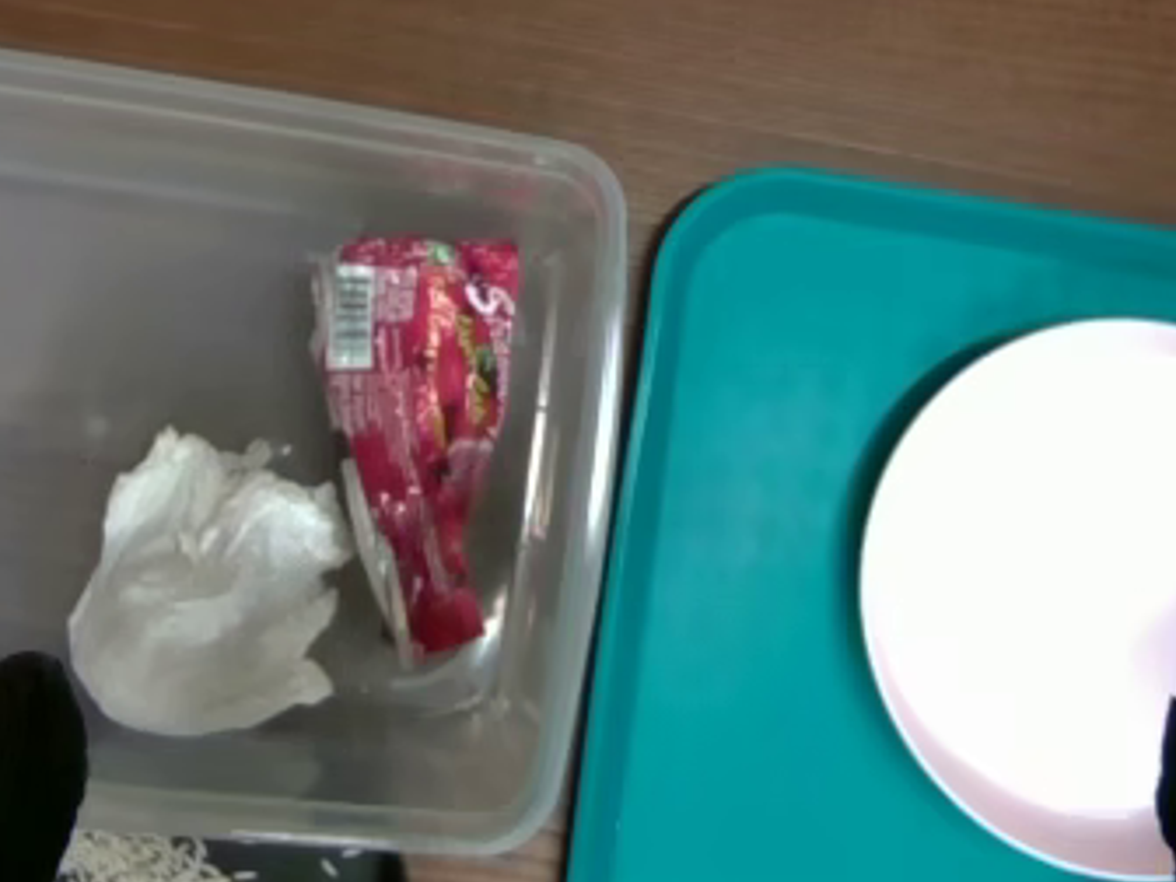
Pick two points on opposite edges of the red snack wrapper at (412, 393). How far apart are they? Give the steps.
Real span: about 12.8 cm
Edges: (402, 645), (419, 239)
Span in pixels = sqrt((419 - 402)^2 + (645 - 239)^2) = 406 px
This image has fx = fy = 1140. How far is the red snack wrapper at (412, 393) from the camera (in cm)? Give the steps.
Distance from the camera = focal length * real span / span in pixels = 1140 * 12.8 / 406 = 35.9 cm
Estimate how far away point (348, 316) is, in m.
0.365
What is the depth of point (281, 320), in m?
0.392
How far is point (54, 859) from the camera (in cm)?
9.3
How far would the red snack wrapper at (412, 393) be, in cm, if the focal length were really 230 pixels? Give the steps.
Distance from the camera = focal length * real span / span in pixels = 230 * 12.8 / 406 = 7.3 cm
